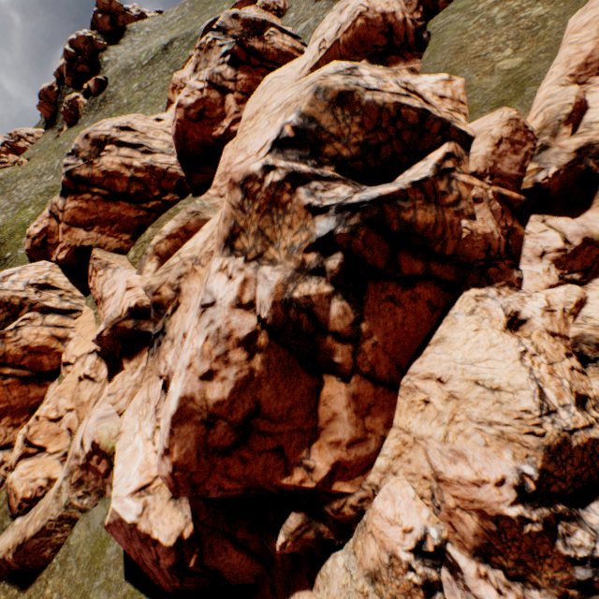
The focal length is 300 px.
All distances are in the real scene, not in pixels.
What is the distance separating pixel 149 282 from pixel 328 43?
1826 centimetres

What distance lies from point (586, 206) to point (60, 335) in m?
30.1

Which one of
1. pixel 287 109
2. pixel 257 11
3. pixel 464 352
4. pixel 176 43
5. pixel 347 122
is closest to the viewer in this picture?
pixel 464 352

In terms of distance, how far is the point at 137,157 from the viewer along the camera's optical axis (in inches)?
1028

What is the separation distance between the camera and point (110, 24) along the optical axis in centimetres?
6216

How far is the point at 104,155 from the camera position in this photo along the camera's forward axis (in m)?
26.0

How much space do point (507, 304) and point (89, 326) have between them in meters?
26.2

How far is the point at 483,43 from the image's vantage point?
1589cm

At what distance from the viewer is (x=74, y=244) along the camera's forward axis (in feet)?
83.6

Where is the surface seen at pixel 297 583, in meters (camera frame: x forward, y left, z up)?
(8.38, 0.07, -7.95)

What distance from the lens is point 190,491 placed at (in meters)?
8.28

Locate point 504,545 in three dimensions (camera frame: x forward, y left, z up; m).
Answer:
(5.53, -3.79, -4.53)

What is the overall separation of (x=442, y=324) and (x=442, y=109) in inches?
422

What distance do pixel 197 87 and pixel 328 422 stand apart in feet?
92.4

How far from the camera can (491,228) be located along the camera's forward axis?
8.79 metres

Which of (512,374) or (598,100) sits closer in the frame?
(512,374)

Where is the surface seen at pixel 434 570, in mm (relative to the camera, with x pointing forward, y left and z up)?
(6238, -2817, -5644)

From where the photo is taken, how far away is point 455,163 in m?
9.26

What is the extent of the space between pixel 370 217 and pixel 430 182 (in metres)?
2.41

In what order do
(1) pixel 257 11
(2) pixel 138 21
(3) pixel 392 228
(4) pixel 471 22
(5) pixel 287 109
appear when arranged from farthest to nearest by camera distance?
(2) pixel 138 21 → (1) pixel 257 11 → (4) pixel 471 22 → (5) pixel 287 109 → (3) pixel 392 228

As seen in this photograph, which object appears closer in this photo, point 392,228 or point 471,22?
point 392,228

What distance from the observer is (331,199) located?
8.44m
